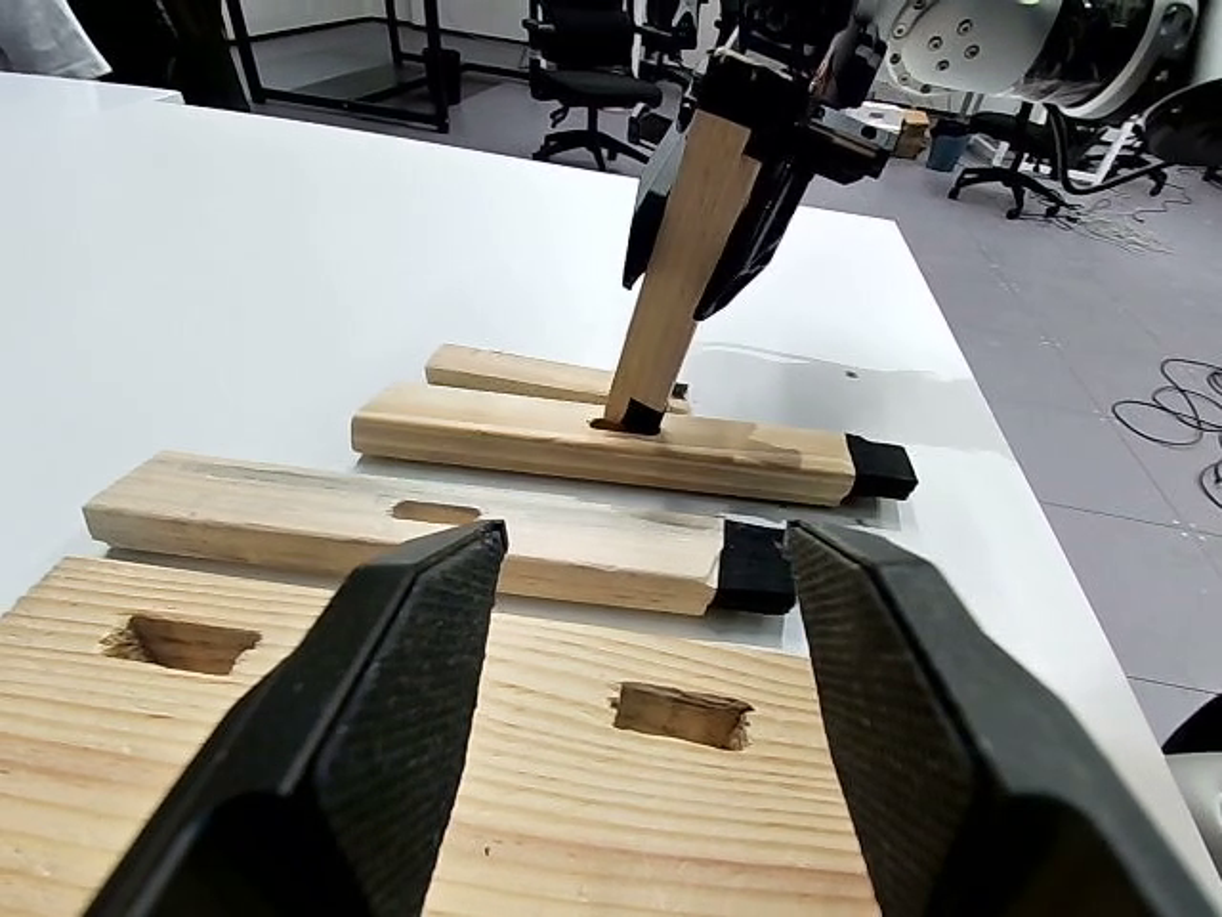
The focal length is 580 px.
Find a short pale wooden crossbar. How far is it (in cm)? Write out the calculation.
Pixel: (659, 316)
Edges: (639, 429), (731, 123)
Span in the image = sqrt((731 - 639)^2 + (429 - 123)^2) = 320 px
Actual span: about 11.6 cm
Depth = focal length * actual span / span in the image = 580 * 11.6 / 320 = 21.0 cm
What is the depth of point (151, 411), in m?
0.261
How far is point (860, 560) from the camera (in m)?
0.076
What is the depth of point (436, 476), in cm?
24.9
